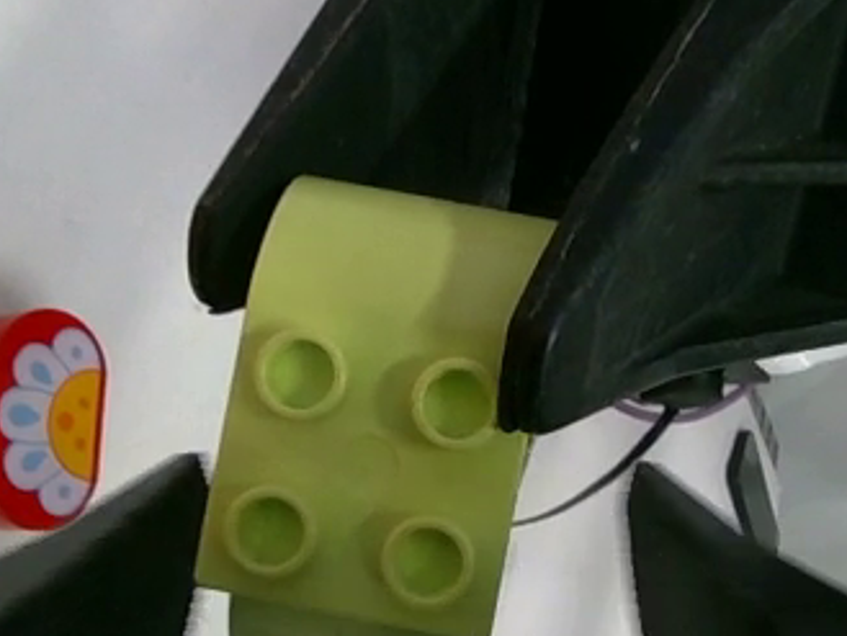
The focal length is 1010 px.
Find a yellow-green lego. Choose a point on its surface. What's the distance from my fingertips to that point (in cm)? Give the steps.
Where the fingertips would meet: pixel (412, 476), depth ≈ 14.9 cm
Yellow-green lego: pixel (366, 428), depth ≈ 10.4 cm
Ahead = object depth − fingertip depth = 10.4 − 14.9 = -4.5 cm
Right of the fingertips ≈ -0.3 cm
Down from the fingertips ≈ -1.0 cm
Straight-line distance = √(ahead² + right² + down²) = √((-4.5)² + (-0.3)² + (-1.0)²) = 4.6 cm
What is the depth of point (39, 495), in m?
0.281
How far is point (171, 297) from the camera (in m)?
0.370
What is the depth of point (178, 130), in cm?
38.0
